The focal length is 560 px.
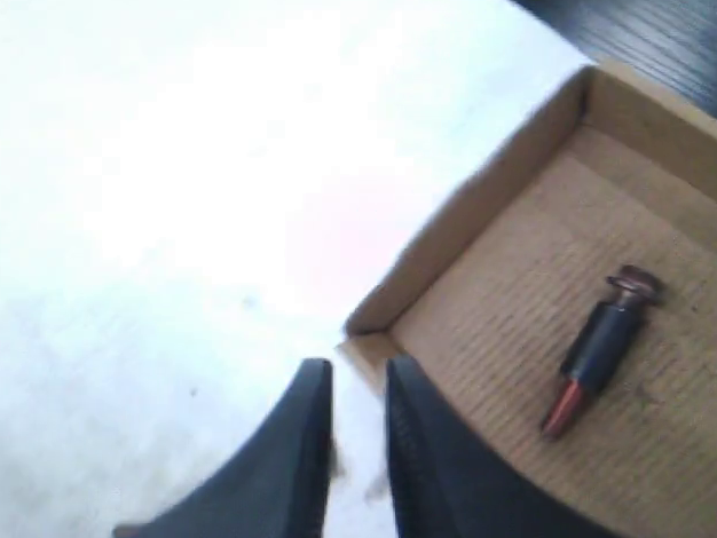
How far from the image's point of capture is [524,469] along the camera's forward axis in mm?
243

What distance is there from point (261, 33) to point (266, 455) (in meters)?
0.285

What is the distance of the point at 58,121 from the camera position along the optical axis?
0.347m

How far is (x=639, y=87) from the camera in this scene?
21.0 cm

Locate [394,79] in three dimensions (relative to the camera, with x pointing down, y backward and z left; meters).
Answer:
(-0.098, -0.286, -0.019)

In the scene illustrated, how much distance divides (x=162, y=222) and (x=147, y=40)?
11.6cm

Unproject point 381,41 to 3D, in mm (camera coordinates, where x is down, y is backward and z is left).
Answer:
(-119, -290, -12)

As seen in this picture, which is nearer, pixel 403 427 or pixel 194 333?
pixel 403 427

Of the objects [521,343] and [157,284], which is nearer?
[521,343]

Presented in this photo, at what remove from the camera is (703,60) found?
24.5 centimetres

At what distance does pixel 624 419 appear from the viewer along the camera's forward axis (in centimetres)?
23.5

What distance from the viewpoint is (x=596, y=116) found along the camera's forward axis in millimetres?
242

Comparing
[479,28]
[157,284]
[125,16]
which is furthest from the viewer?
[125,16]

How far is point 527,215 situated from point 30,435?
28.9 cm

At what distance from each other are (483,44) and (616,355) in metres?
0.158

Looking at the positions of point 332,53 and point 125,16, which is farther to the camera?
point 125,16

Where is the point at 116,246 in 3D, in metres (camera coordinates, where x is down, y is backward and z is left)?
(-0.013, -0.321, 0.137)

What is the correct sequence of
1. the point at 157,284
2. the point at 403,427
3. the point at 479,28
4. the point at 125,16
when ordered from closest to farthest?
the point at 403,427 < the point at 479,28 < the point at 157,284 < the point at 125,16

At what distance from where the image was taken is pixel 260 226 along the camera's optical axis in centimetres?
29.6

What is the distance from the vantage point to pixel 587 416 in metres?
0.238

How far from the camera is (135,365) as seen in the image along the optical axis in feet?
1.002

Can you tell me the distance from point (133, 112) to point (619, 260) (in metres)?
0.276

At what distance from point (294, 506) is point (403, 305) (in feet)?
0.628
